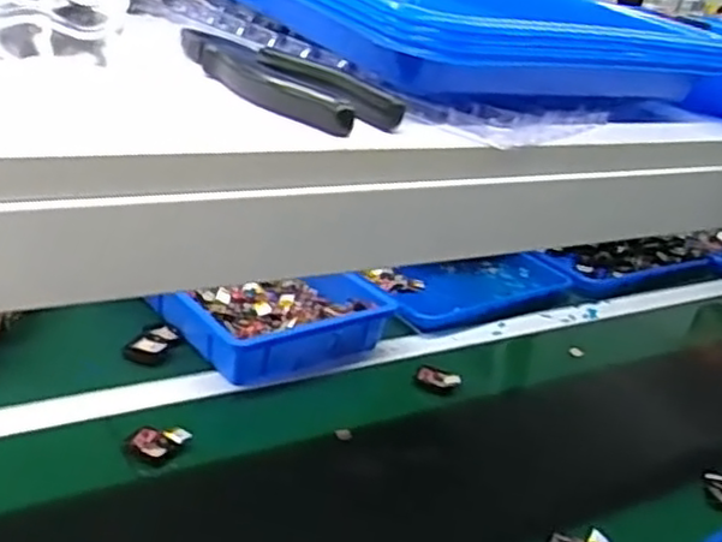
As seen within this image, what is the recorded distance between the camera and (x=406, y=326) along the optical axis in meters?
1.06

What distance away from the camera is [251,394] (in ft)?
2.94

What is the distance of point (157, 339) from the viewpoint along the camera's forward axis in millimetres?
922

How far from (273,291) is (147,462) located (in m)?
0.35

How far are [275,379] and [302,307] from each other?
0.498 feet

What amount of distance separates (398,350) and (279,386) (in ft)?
0.57

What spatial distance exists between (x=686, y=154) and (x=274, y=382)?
0.57 meters

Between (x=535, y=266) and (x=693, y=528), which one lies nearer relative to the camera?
(x=693, y=528)

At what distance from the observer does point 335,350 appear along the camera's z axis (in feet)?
3.15

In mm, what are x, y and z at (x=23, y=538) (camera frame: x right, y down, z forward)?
(-448, 356, 1047)

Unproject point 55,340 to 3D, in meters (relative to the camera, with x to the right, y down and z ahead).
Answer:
(-0.343, 0.078, 0.889)

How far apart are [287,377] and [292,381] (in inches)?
0.51

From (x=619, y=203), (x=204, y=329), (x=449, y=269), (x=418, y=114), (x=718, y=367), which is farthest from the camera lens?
(x=718, y=367)

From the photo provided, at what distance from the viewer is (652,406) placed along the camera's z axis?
1.66m

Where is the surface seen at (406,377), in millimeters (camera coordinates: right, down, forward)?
(54, 128, 967)

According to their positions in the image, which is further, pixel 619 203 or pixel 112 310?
pixel 112 310

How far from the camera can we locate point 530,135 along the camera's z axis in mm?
397

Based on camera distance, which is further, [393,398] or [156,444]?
[393,398]

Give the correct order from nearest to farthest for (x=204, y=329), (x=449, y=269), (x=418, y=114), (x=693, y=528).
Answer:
1. (x=418, y=114)
2. (x=693, y=528)
3. (x=204, y=329)
4. (x=449, y=269)

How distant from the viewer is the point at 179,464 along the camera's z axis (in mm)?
765

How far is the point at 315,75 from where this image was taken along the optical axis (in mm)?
386

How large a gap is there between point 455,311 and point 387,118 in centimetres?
78.5

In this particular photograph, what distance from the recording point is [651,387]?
167.5cm
